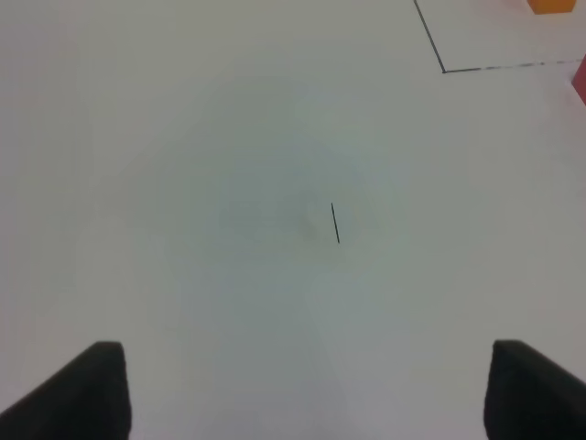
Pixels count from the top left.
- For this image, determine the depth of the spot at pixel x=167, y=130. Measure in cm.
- 48.4 cm
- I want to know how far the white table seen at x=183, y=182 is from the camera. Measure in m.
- 0.450 m
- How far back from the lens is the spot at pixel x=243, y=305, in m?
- 0.384 m
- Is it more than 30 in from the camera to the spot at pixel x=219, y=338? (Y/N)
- N
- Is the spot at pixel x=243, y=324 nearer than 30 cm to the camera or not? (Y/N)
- N
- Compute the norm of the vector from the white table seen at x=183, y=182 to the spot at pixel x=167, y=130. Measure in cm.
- 6.3 cm
